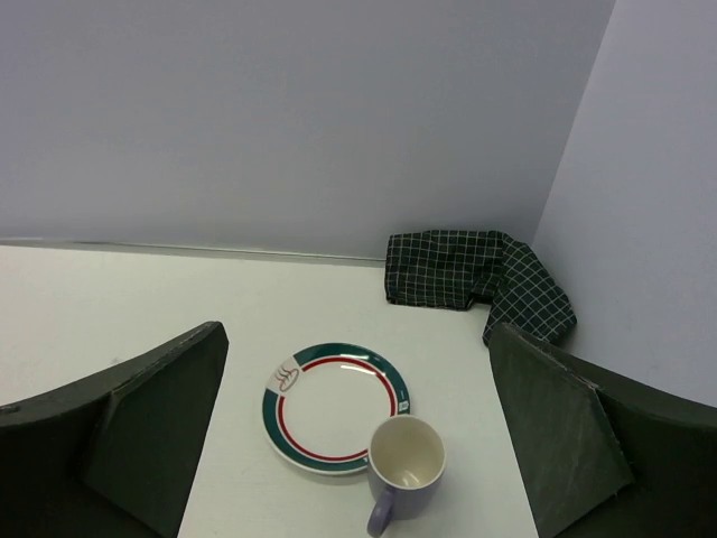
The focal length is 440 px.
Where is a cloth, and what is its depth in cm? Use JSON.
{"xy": [437, 268], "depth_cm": 79.4}
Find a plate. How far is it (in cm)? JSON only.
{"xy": [329, 395], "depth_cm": 61.5}
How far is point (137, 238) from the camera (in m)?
0.87
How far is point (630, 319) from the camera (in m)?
0.52
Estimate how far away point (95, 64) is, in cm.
64.9
